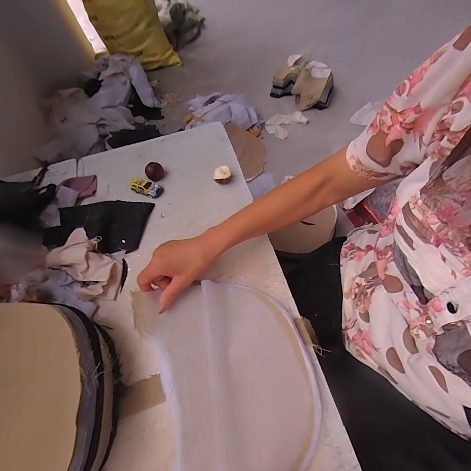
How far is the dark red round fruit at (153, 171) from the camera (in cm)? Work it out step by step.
Endpoints: (144, 171), (164, 171)
True span ≈ 4.1 cm
Apparent span = 164 − 144 = 20 px
Focal length ≈ 250 px
Distance from the camera = focal length × true span / apparent span = 250 × 4.1 / 20 = 51.2 cm
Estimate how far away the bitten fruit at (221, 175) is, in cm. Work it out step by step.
Endpoints: (213, 175), (232, 175)
True span ≈ 3.7 cm
Apparent span = 232 − 213 = 19 px
Distance from the camera = focal length × true span / apparent span = 250 × 3.7 / 19 = 48.7 cm
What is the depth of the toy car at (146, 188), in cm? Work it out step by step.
Endpoints: (130, 182), (162, 192)
True span ≈ 6.8 cm
Apparent span = √((162 − 130)² + (192 − 182)²) = 34 px
Distance from the camera = focal length × true span / apparent span = 250 × 6.8 / 34 = 50.0 cm
